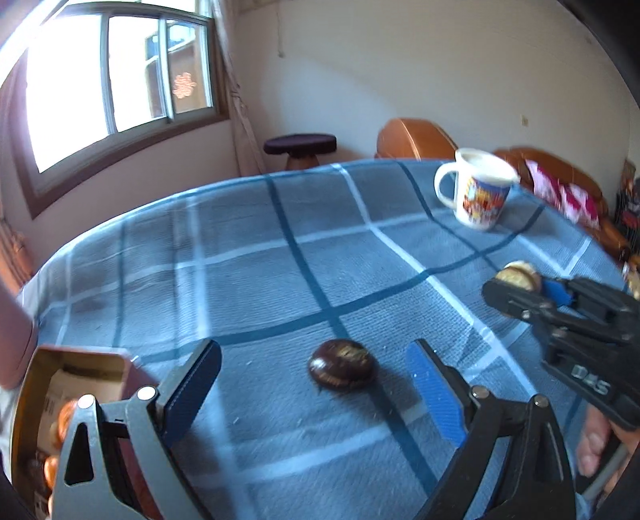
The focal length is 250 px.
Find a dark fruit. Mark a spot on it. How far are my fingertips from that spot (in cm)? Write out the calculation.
Where the fingertips would meet: at (312, 337), depth ≈ 13.1 cm
Dark fruit: at (341, 363), depth ≈ 13.5 cm
Ahead = object depth − fingertip depth = 13.5 − 13.1 = 0.4 cm
Right of the fingertips ≈ 1.7 cm
Down from the fingertips ≈ 1.7 cm
Total distance = √(ahead² + right² + down²) = √(0.4² + 1.7² + 1.7²) = 2.4 cm
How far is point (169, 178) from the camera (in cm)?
126.7
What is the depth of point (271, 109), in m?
1.95
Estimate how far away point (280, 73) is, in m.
1.69
